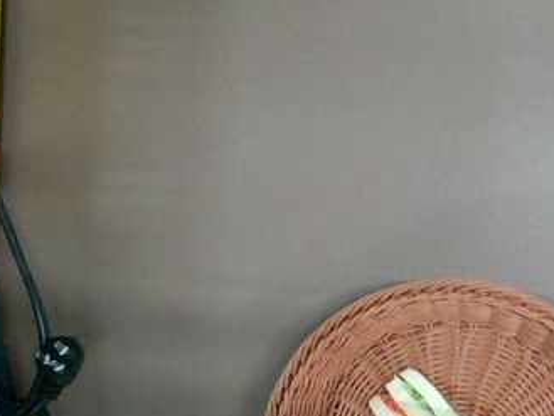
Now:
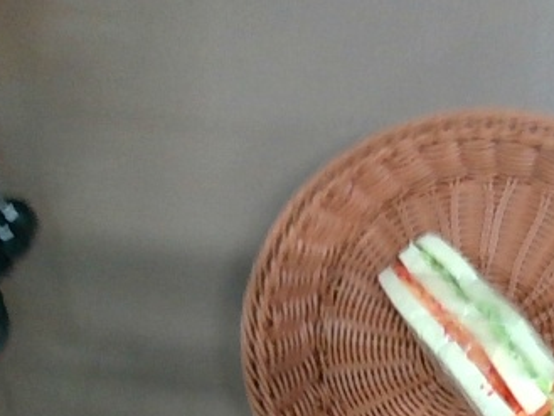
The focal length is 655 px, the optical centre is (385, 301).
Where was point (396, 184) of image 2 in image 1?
[383, 329]
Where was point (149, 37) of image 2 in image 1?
[183, 210]
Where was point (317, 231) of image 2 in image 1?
[320, 368]
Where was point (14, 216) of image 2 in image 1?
[65, 350]
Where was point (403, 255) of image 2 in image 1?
[389, 385]
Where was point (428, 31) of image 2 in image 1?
[406, 209]
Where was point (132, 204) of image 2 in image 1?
[164, 341]
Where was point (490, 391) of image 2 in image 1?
out of view
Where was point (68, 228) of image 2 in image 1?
[109, 360]
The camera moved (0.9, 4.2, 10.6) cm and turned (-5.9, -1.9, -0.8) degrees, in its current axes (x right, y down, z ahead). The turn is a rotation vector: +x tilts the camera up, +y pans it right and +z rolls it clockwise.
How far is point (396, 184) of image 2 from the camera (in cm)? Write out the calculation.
Same point in image 1: (383, 329)
Lens distortion: small
Without the rotation = (383, 329) rotated by (5.9, 1.9, 0.8) degrees = (405, 262)
Parallax in y = 262 - 184 = 78 px
Pixels from centre = 262 - 301 = -39 px
Depth = (focal length * move down - pixels from centre * move ahead) / parallax = (655 * 4.2 - (-39) * 10.6) / 78 = (2751 - (-413.4)) / 78 = 3164.4 / 78 = 40.6 cm
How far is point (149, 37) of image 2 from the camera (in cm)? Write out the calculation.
Same point in image 1: (183, 210)
Lens distortion: small
Without the rotation = (183, 210) rotated by (5.9, 1.9, 0.8) degrees = (205, 139)
Parallax in y = 139 - 37 = 102 px
Pixels from centre = 139 - 301 = -162 px
Depth = (focal length * move down - pixels from centre * move ahead) / parallax = (655 * 4.2 - (-162) * 10.6) / 102 = (2751 - (-1717.2)) / 102 = 4468.2 / 102 = 43.8 cm
